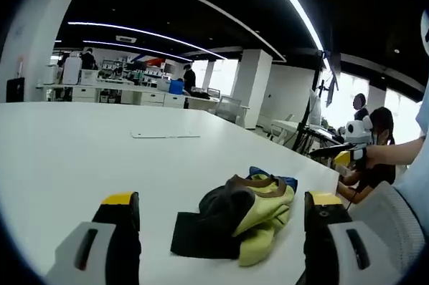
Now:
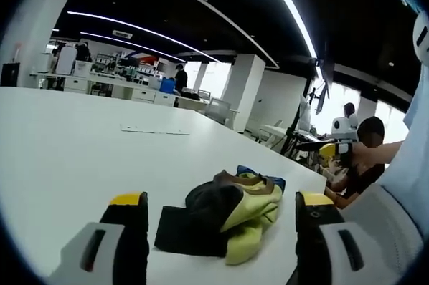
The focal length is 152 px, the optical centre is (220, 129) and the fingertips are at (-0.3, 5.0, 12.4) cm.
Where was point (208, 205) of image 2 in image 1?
[220, 210]
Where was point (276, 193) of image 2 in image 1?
[288, 194]
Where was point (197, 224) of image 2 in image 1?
[211, 229]
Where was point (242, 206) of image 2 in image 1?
[254, 210]
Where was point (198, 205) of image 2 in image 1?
[211, 210]
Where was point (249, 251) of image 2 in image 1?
[259, 255]
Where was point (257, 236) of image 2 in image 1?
[269, 238]
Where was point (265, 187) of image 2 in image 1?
[277, 188]
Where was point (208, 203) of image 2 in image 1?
[221, 208]
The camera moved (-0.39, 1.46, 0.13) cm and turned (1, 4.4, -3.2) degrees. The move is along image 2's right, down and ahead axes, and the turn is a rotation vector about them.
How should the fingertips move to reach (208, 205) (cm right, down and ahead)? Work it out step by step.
Match in image 1: (220, 210)
Lens distortion: too large to triangulate
Depth by eye ≈ 18.9 cm
Right of the camera ≈ -1.7 cm
Down from the camera ≈ 10.3 cm
Offset = (right, down, depth) - fingertips = (-1.7, 10.3, 18.9) - (-0.3, 5.0, 12.4) = (-1.4, 5.3, 6.5) cm
Is that point where the fingertips would close? no
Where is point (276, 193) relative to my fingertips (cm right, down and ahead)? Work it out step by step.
Match in image 1: (288, 194)
Lens distortion: too large to triangulate
Depth by eye ≈ 27.0 cm
Right of the camera ≈ 11.3 cm
Down from the camera ≈ 12.8 cm
Offset = (right, down, depth) - fingertips = (11.3, 12.8, 27.0) - (-0.3, 5.0, 12.4) = (11.6, 7.8, 14.6) cm
Is that point where the fingertips would close? no
